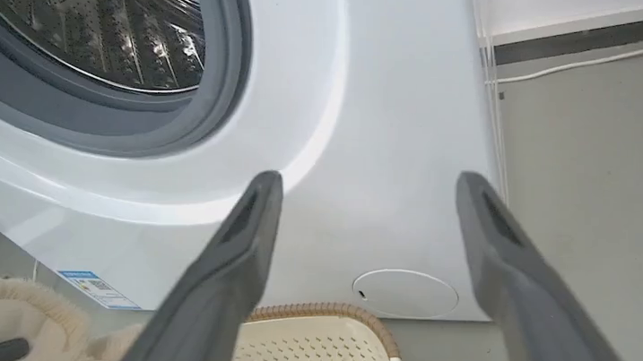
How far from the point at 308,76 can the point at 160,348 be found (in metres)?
0.26

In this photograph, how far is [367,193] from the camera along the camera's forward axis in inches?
14.19

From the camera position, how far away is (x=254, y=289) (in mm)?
87

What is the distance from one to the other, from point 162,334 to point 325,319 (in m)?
0.38

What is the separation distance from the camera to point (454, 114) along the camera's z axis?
0.28 metres

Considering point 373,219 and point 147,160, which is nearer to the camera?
point 373,219

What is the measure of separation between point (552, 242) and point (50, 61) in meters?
0.62

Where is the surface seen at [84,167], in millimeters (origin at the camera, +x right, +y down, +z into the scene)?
(-243, -14, 466)

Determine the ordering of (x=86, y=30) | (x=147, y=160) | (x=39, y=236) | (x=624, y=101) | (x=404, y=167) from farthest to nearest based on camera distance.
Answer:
(x=624, y=101) > (x=39, y=236) > (x=86, y=30) > (x=147, y=160) > (x=404, y=167)

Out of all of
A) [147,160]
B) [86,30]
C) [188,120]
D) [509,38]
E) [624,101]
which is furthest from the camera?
[509,38]

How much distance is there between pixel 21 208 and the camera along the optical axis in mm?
524

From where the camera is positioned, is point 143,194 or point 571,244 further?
point 571,244

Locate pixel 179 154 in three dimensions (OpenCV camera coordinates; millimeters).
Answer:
(-131, -25, 415)

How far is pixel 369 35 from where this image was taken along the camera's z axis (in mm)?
252

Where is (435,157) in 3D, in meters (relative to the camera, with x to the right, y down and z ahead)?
(0.081, -0.017, 0.311)

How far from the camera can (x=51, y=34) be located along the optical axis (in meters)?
0.48

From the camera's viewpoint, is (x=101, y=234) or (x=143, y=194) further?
(x=101, y=234)

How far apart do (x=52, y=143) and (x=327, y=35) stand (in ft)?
1.07

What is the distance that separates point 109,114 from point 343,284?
0.984 feet

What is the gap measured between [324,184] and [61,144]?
10.85 inches

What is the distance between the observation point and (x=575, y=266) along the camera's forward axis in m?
0.52

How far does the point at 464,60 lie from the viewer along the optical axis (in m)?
0.25

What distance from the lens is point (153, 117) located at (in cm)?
44.1
